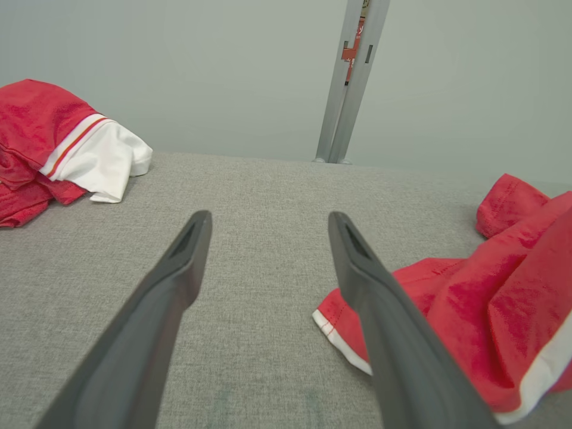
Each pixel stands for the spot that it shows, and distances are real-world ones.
1. The point at (473, 280) and the point at (491, 53): distance?
65.6 centimeters
2. Straight-line distance, the point at (330, 137) to the point at (37, 218)?
59.8 centimeters
3. How far is the point at (473, 280) from me, looking through this camera?
20.4 centimeters
4. Can you tell me which is farther away, the point at (98, 68) or the point at (330, 137)?
the point at (330, 137)
5. Out of the point at (235, 253) and the point at (491, 53), which one is the farther away?
the point at (491, 53)
6. How far does the point at (37, 218) lie from the point of view of this shot?
24.9 centimeters
